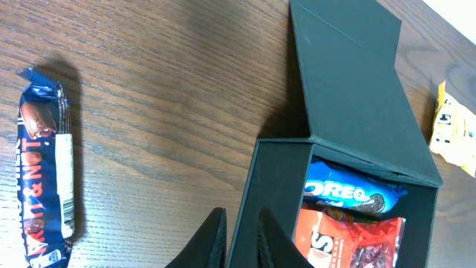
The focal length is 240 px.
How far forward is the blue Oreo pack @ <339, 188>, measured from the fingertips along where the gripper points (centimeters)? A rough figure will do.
13 cm.

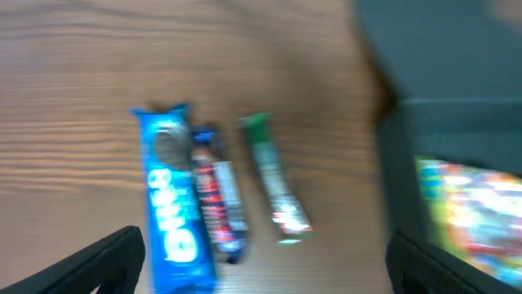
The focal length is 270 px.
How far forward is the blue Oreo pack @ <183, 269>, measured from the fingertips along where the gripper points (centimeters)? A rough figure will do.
9 cm.

